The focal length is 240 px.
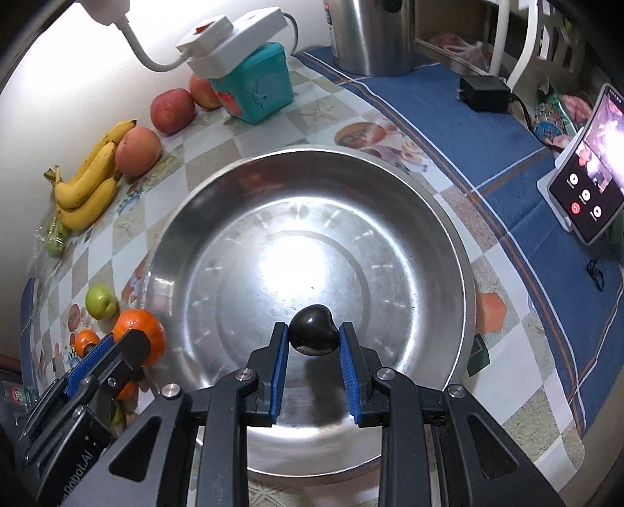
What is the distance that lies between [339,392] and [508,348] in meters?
0.130

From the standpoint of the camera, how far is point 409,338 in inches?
5.66

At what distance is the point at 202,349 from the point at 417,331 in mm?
160

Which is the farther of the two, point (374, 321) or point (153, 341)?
point (374, 321)

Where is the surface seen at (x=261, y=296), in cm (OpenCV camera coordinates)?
(-3.6, 2.1, 17.5)

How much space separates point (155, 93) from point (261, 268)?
0.393m

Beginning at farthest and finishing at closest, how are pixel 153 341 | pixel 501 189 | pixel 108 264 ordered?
1. pixel 108 264
2. pixel 501 189
3. pixel 153 341

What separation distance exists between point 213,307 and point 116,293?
0.485 ft

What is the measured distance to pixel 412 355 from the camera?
13.8 centimetres

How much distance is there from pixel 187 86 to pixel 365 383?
474 mm

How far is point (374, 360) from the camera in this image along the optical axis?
0.092 m

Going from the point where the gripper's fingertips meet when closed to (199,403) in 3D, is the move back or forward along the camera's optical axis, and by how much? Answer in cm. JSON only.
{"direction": "back", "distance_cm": 6.4}

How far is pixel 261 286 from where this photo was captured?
17.8 cm

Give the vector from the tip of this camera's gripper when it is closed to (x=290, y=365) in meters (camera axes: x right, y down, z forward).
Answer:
(-0.015, 0.030, 0.026)

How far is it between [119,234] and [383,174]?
309 mm

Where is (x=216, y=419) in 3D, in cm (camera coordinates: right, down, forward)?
(-2.8, 4.5, 5.7)

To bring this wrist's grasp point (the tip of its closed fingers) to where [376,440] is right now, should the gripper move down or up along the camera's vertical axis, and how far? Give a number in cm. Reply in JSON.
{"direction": "down", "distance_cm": 6.4}

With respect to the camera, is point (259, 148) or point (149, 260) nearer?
point (149, 260)

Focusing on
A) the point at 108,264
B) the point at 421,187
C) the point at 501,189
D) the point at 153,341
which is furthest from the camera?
the point at 108,264

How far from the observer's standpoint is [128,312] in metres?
0.120

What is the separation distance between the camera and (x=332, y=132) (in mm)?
217

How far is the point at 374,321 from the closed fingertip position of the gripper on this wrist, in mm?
49

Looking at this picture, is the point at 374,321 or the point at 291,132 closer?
the point at 374,321

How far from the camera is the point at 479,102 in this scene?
0.190 metres

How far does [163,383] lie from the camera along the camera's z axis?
13.8 cm

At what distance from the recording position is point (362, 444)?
0.112 m

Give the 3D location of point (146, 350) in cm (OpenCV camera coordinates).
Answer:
(-9.5, 4.7, 10.9)
